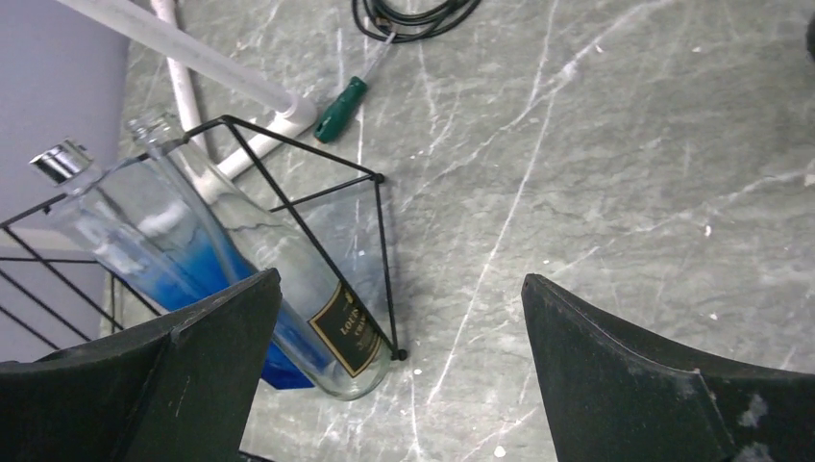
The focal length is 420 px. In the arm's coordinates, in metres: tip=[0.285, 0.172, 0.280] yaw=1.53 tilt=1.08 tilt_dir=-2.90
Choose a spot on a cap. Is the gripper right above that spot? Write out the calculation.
Cap: at (63, 161)
Going straight down, the gripper lands at: (546, 285)
Gap right in the image ≈ -0.272 m
Gap up in the image ≈ 0.084 m
Image right, in the arm's axes = (cos(yaw), sin(yaw)) = (cos(1.53), sin(1.53)) = (0.041, 0.999)
Image up, in the arm's axes = (-sin(yaw), cos(yaw)) = (-0.999, 0.041)
Move = gap right × image right + gap up × image up = -0.272 × (0.041, 0.999) + 0.084 × (-0.999, 0.041) = (-0.095, -0.268) m
Target = tip + move = (0.285, 0.172) + (-0.095, -0.268) = (0.190, -0.096) m
Distance to move = √((-0.095)² + (-0.268)²) = 0.284 m
Lined up (within 0.02 m)? 0.284 ≥ 0.02, so no
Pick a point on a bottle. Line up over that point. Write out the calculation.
Bottle: at (340, 355)
Going straight down, the gripper lands at: (546, 285)
Gap right in the image ≈ -0.160 m
Gap up in the image ≈ -0.062 m
Image right, in the arm's axes = (cos(yaw), sin(yaw)) = (cos(1.53), sin(1.53)) = (0.041, 0.999)
Image up, in the arm's axes = (-sin(yaw), cos(yaw)) = (-0.999, 0.041)
Move = gap right × image right + gap up × image up = -0.160 × (0.041, 0.999) + (-0.062) × (-0.999, 0.041) = (0.055, -0.162) m
Target = tip + move = (0.285, 0.172) + (0.055, -0.162) = (0.340, 0.010) m
Distance to move = √(0.055² + (-0.162)²) = 0.171 m
Lined up to begin with (within 0.02 m)? 0.171 ≥ 0.02, so no
